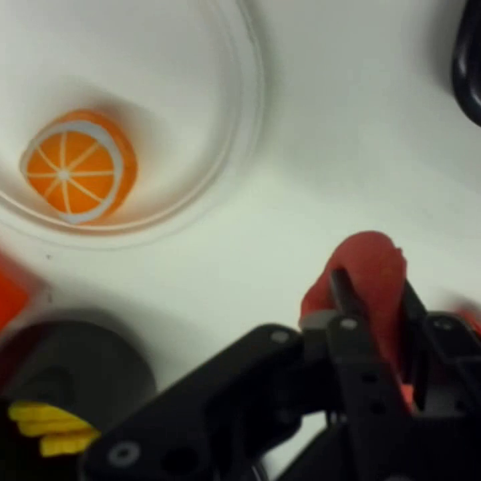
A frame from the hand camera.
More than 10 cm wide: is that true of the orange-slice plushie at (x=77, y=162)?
no
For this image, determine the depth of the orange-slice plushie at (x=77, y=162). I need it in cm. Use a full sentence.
The orange-slice plushie at (x=77, y=162) is at a depth of 23.0 cm.
